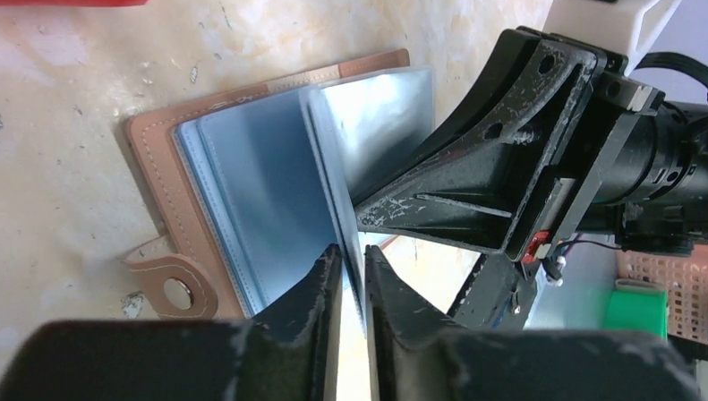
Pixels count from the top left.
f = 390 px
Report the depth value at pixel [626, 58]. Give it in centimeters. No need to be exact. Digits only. 15
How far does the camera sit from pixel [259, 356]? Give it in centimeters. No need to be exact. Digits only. 4
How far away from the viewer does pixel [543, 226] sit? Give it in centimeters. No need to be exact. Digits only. 18
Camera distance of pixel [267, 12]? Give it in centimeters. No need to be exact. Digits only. 17
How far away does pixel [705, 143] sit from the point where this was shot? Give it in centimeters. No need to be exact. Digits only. 19
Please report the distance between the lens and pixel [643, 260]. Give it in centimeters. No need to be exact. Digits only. 72
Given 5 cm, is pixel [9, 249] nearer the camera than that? no
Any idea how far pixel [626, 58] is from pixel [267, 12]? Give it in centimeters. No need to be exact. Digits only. 15
